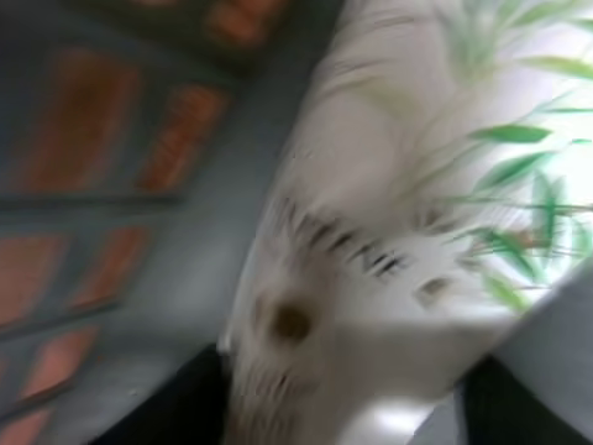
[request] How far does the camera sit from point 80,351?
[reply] around 115 millimetres
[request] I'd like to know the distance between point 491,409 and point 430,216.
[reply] around 36 millimetres
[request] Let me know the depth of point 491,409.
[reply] around 67 millimetres
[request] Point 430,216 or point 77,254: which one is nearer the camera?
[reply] point 430,216
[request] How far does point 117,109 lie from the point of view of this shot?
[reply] around 70 millimetres
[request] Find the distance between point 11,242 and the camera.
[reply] around 74 millimetres
